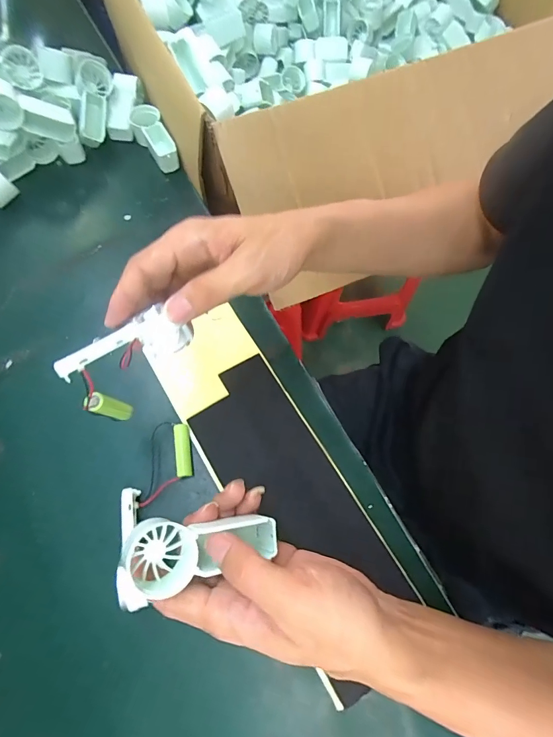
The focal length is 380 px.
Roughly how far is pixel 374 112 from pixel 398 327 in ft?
3.248

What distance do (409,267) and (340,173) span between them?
159 mm

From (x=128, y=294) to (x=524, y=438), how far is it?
0.327 m

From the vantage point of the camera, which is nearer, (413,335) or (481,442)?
(481,442)

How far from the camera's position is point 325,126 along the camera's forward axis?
41.6cm

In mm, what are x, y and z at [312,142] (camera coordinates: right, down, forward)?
(40, -253, 424)

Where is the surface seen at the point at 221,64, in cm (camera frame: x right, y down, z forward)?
(-7.5, -41.8, 52.0)

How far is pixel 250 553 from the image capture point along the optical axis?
0.218m

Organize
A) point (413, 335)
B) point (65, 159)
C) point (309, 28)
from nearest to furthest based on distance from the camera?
point (65, 159) < point (309, 28) < point (413, 335)

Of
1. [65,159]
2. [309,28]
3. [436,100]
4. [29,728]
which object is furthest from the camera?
[309,28]

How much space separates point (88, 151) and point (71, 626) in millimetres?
558

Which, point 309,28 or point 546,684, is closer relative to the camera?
point 546,684

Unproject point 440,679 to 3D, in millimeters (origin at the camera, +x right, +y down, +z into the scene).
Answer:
(93, 176, 214)

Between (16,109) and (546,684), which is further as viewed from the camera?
(16,109)

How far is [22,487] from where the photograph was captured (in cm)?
35.5

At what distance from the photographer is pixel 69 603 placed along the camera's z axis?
32.9 cm

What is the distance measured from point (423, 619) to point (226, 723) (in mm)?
192

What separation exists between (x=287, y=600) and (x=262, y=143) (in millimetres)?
424

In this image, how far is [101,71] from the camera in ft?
1.657

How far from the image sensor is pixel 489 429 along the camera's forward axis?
0.343 m

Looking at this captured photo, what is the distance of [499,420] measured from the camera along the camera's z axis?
0.330m

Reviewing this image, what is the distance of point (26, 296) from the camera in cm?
43.8

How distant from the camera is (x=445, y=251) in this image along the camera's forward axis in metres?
0.361
